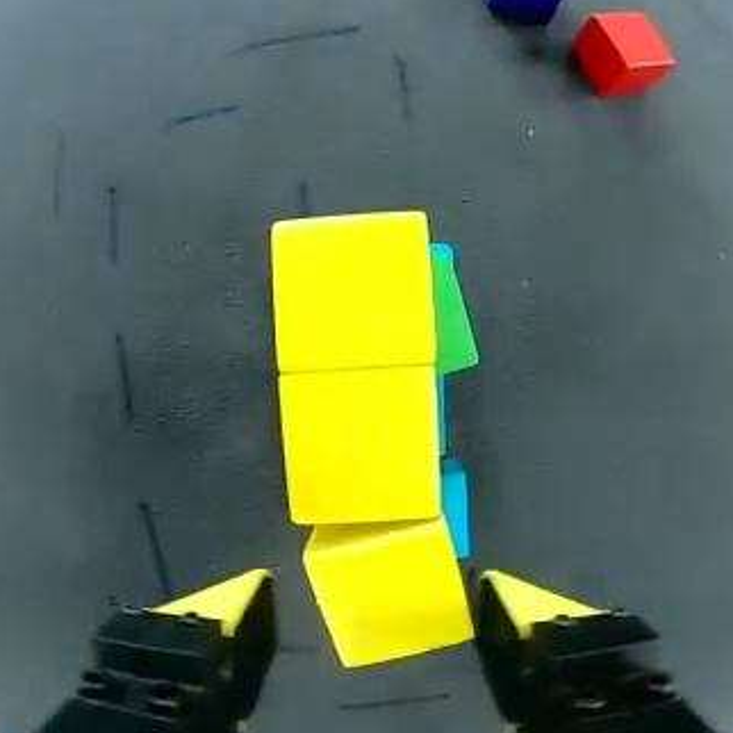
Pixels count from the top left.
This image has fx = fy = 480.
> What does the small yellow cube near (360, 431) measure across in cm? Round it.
3
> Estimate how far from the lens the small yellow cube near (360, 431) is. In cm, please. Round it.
9
